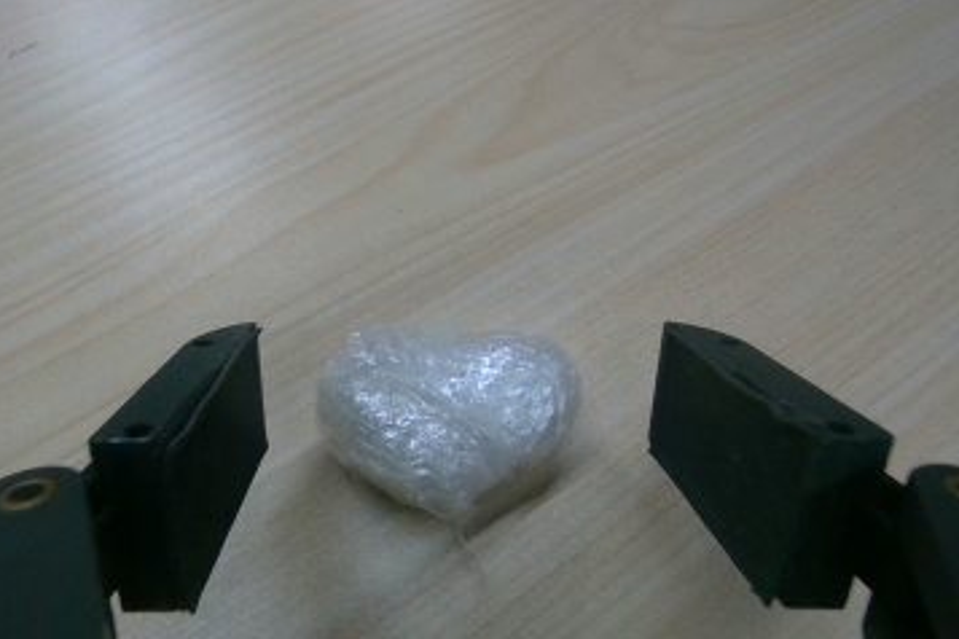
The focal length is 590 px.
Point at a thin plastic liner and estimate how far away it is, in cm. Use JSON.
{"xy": [447, 409], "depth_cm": 10.2}
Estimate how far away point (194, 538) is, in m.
0.07
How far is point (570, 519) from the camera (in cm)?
10.9
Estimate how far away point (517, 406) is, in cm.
10.2
